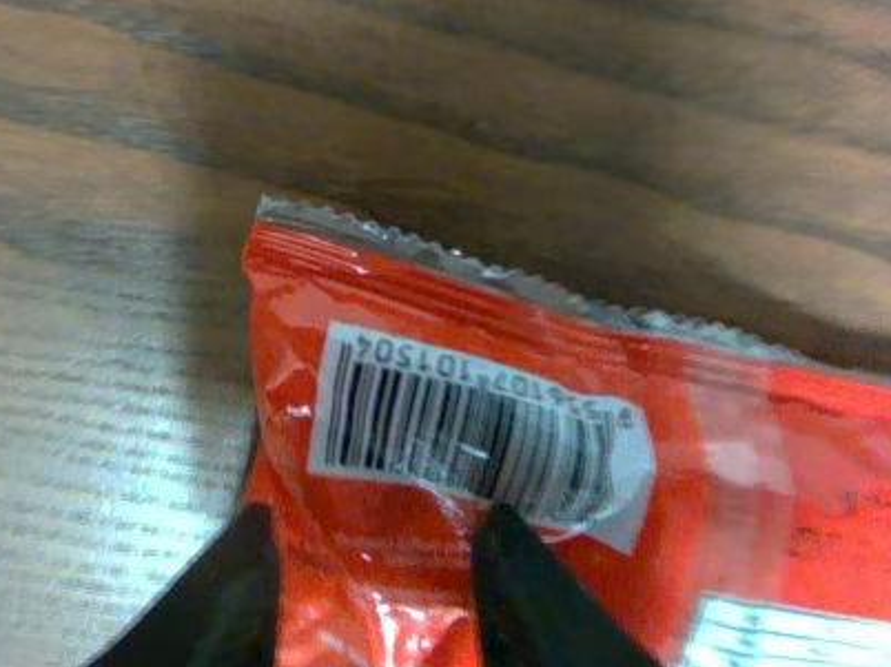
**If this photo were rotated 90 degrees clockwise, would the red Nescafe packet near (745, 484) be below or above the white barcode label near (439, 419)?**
below

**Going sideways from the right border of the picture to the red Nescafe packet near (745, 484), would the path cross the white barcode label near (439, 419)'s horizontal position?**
no

